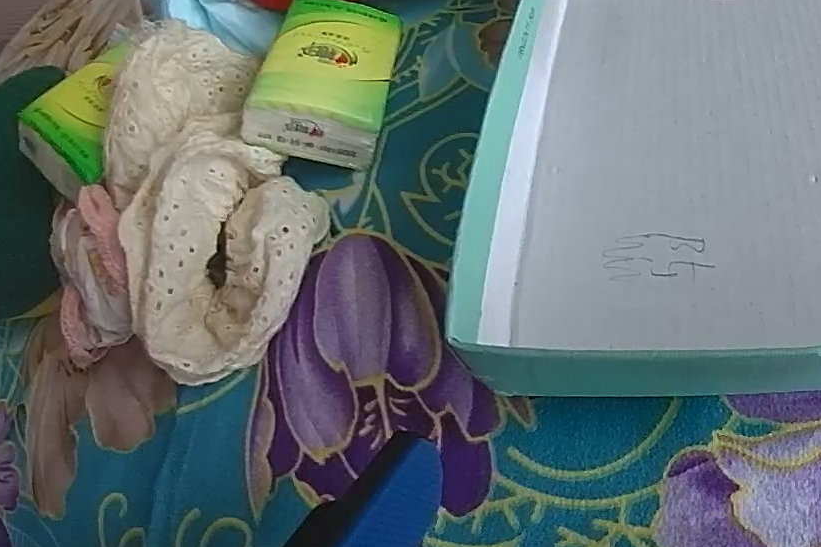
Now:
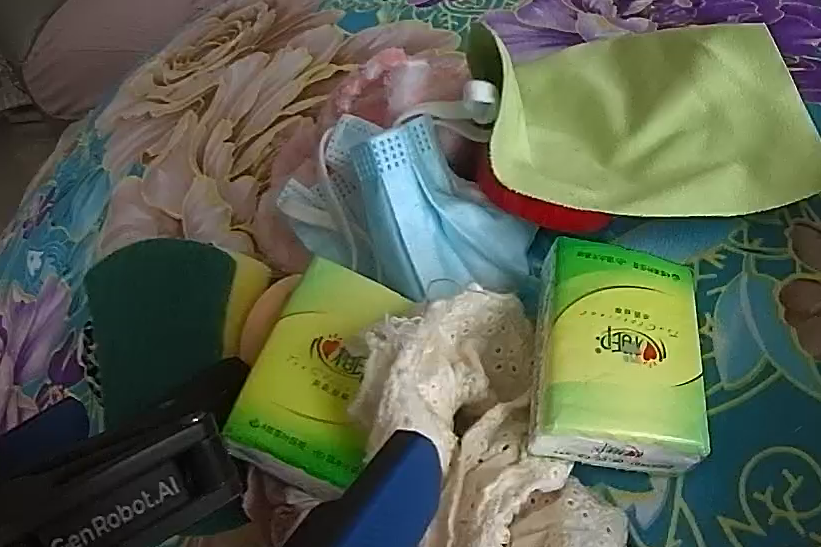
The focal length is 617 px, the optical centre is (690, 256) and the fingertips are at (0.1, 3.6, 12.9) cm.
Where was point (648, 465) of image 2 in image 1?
[338, 151]
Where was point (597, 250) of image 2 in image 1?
[318, 1]
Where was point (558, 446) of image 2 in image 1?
[259, 127]
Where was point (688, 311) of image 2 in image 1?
[388, 41]
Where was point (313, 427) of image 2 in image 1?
[78, 125]
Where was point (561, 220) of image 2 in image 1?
out of view
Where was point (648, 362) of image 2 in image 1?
[339, 64]
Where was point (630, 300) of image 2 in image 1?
[336, 28]
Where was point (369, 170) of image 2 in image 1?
out of view
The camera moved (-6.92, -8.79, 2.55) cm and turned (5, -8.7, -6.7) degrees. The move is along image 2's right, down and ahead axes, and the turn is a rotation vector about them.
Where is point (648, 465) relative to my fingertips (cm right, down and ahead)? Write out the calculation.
Same point in image 1: (338, 151)
Lens distortion: too large to triangulate
Depth by eye: about 16.6 cm
Right of the camera: about -1.2 cm
Down from the camera: about 5.9 cm
Offset = (right, down, depth) - fingertips = (-1.2, 5.9, 16.6) - (0.1, 3.6, 12.9) = (-1.3, 2.3, 3.7) cm
Between the fingers? no
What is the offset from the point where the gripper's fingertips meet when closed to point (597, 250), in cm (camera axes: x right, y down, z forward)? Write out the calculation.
Same point in image 1: (318, 1)
Lens distortion: too large to triangulate
Depth by eye: about 18.3 cm
Right of the camera = (x - centre x) * depth / focal length = (597 - 690) * 18.3 / 617 = -2.8 cm
Down from the camera = (y - centre y) * depth / focal length = (250 - 256) * 18.3 / 617 = -0.2 cm
Offset = (right, down, depth) - fingertips = (-2.8, -0.2, 18.3) - (0.1, 3.6, 12.9) = (-2.9, -3.8, 5.4) cm
Between the fingers? no
